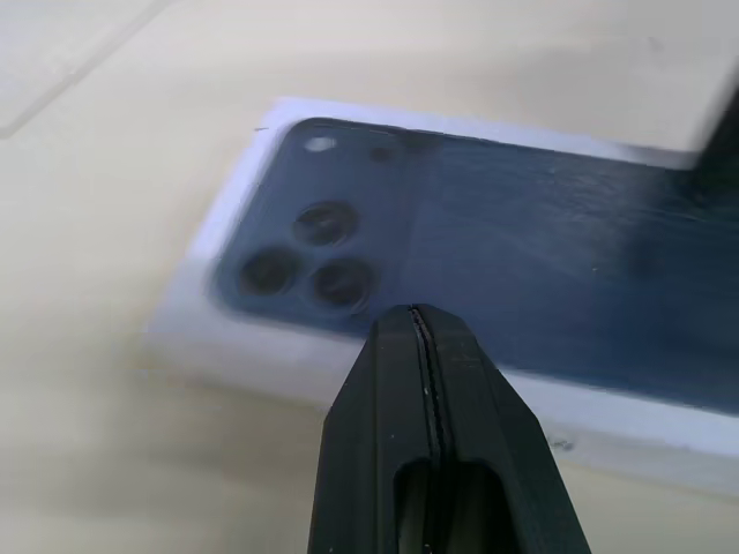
[request] Taking 0.06 meters as the threshold, is the surface at 327,311 beyond it from the camera? Answer yes or no.
[reply] yes
[request] Say whether the surface at 409,410 is located less than 0.04 meters from the camera that shot this. Answer yes or no.
[reply] no
[request] how far between the surface at 325,257 and the surface at 6,127
[reply] 0.189 meters
[request] How much extra distance from the camera does the surface at 6,127 have compared with the surface at 499,421?
[reply] 0.140 meters
[request] Tell me if the surface at 484,369 is nearer to the camera than 0.1 meters. Answer yes or no.
[reply] yes
[request] How far into the scene is the surface at 325,257, counting from the camera?
[reply] 0.113 meters
